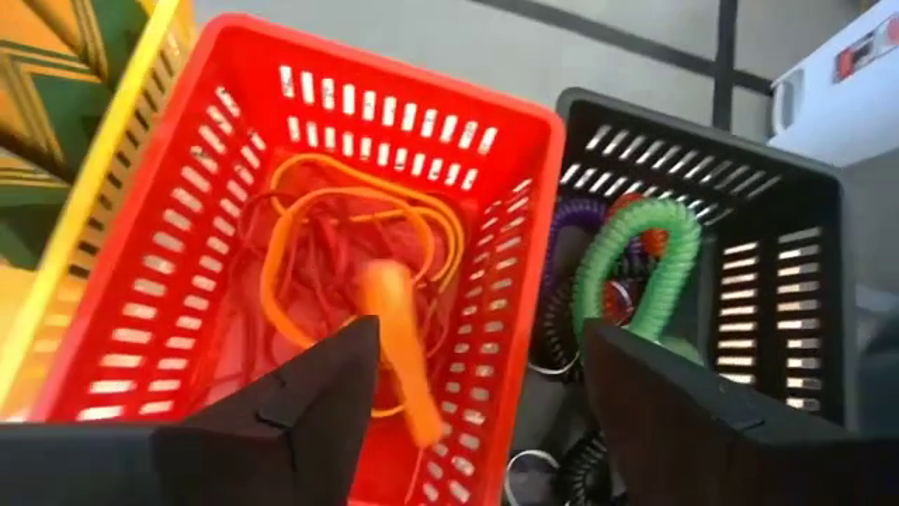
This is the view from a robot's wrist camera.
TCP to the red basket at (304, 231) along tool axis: 7 cm.
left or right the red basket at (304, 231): Left.
